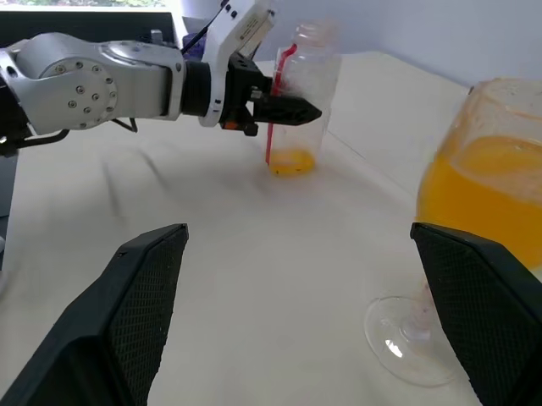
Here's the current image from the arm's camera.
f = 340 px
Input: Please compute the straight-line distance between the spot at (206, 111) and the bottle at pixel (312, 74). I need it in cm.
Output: 10.6
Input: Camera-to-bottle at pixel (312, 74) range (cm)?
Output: 31.6
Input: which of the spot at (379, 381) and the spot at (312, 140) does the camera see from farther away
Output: spot at (312, 140)
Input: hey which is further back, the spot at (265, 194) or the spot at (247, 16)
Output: spot at (265, 194)
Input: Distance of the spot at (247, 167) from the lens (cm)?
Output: 39.2
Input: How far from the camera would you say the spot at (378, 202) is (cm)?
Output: 36.6
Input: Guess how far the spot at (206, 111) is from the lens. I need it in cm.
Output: 29.6
